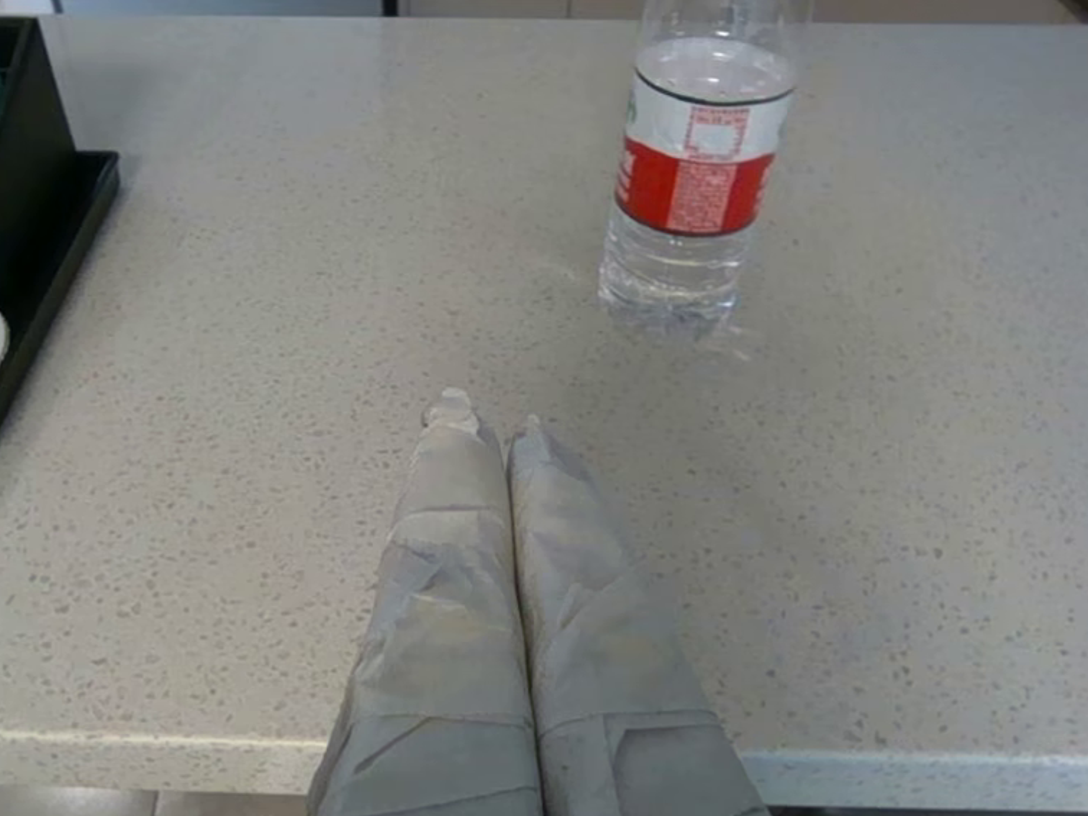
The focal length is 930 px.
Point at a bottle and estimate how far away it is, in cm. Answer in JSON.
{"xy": [715, 42], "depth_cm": 35.7}
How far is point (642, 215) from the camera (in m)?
0.415
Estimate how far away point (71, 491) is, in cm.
38.3
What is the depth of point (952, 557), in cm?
36.1
